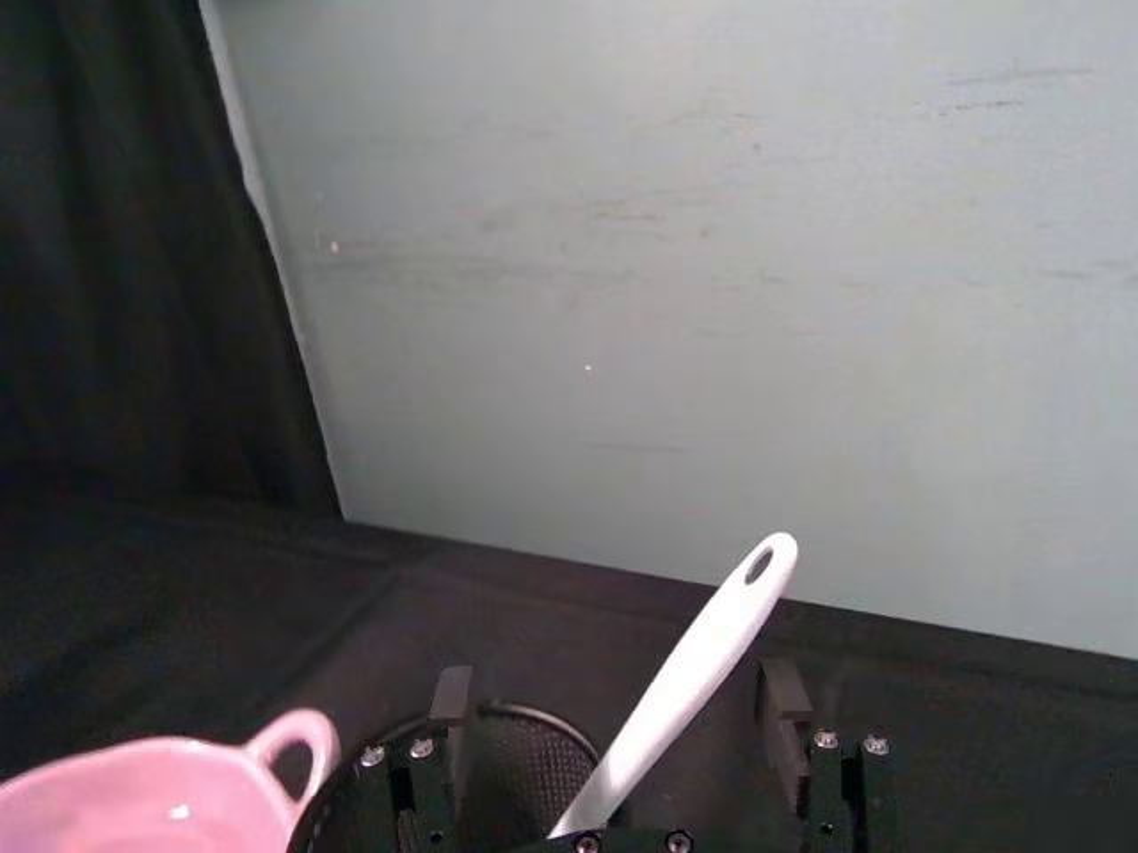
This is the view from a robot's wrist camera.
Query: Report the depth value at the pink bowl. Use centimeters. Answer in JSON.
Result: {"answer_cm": 27.2}
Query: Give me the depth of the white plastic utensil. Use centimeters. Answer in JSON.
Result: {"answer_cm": 16.6}
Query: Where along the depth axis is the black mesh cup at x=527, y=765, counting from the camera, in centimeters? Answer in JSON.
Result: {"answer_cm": 21.7}
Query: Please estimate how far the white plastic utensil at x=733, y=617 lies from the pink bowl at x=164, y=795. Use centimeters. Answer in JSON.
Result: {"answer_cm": 24.5}
